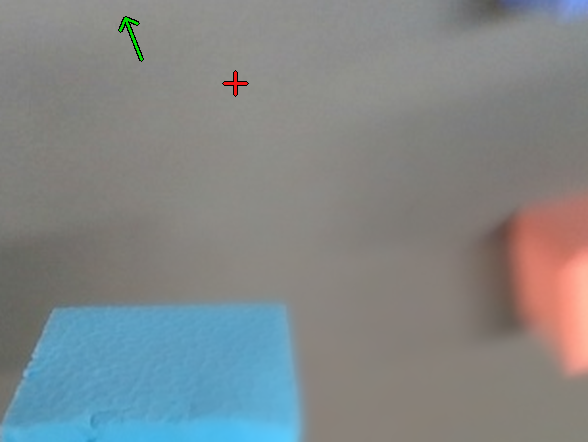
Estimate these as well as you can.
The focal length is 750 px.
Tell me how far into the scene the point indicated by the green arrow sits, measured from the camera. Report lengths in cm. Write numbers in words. thirty-three centimetres
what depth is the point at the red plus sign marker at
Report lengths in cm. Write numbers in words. thirty-five centimetres
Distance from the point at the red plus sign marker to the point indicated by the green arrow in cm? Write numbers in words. six centimetres
